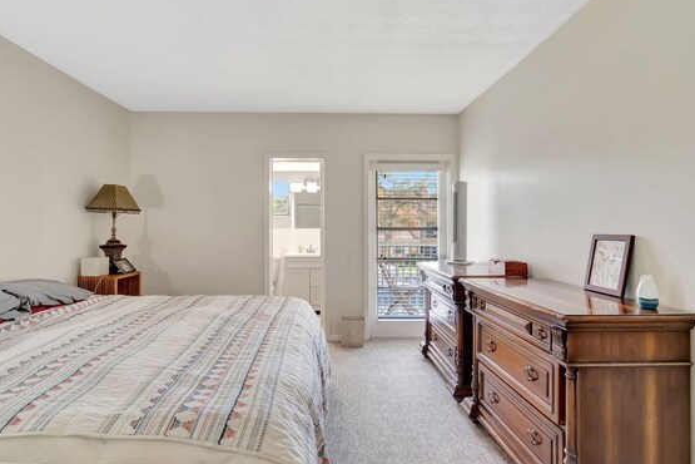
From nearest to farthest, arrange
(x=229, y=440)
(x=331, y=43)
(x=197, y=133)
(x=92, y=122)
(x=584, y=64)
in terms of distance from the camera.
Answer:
(x=229, y=440), (x=584, y=64), (x=331, y=43), (x=92, y=122), (x=197, y=133)

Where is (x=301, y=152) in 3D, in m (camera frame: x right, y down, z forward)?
(-0.52, -0.88, 4.07)

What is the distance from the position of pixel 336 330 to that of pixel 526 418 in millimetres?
2444

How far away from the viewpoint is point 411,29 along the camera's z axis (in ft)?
7.73

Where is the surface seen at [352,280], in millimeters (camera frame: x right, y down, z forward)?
(52, 540, 4133)

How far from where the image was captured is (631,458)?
1513 millimetres

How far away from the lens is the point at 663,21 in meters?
1.62

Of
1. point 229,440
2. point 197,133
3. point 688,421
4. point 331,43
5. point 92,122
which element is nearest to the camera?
point 229,440

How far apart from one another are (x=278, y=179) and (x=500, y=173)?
3.65m

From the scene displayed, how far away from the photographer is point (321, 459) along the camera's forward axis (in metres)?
1.36

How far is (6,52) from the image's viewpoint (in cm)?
245

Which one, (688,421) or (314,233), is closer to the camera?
(688,421)

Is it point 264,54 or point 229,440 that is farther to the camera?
point 264,54

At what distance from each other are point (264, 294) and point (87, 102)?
2477 mm

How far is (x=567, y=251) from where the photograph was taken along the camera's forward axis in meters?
2.26

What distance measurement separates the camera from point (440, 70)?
9.84 feet

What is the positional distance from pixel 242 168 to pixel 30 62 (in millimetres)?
1899

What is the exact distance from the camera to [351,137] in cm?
411

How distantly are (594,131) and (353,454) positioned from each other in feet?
7.31

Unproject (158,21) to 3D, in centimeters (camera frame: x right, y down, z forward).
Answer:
(-117, -130, 225)

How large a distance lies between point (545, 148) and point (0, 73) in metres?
3.68

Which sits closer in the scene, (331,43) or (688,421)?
(688,421)

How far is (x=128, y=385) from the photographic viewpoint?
1.28m
